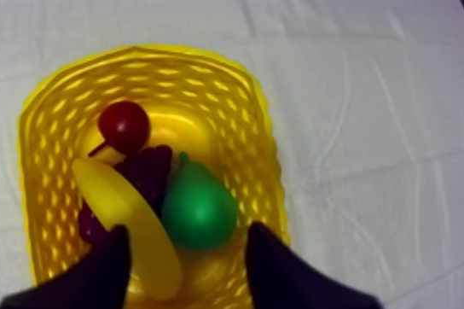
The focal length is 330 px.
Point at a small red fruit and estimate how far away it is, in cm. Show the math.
Pixel: (124, 125)
Opposite edges: (98, 128), (149, 127)
Apparent size = √((149 - 98)² + (128 - 127)²) = 51 px
True size ≈ 4.5 cm
Depth = focal length × true size / apparent size = 330 × 4.5 / 51 = 29.1 cm
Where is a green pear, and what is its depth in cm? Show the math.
Pixel: (198, 209)
Opposite edges: (184, 247), (214, 175)
Apparent size = √((214 - 184)² + (247 - 175)²) = 78 px
True size ≈ 6.6 cm
Depth = focal length × true size / apparent size = 330 × 6.6 / 78 = 27.9 cm
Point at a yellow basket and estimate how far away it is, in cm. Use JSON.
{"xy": [42, 128], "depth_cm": 22.9}
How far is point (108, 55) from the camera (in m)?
0.219
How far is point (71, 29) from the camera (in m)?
0.321
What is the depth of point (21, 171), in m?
0.196
